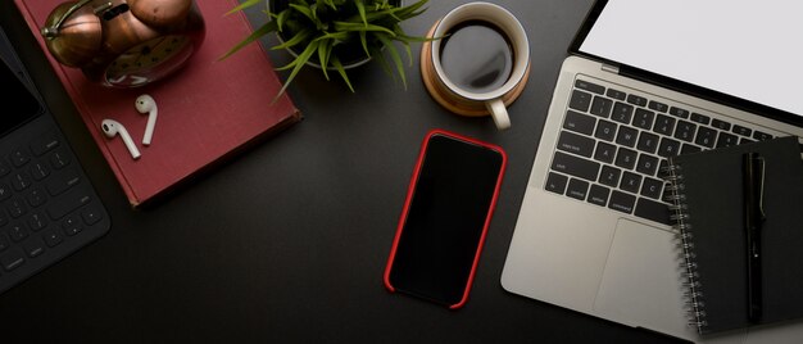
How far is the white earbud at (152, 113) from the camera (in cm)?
60.8
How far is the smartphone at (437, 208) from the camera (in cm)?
66.0
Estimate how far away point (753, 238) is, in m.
0.627
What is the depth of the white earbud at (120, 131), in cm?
60.6
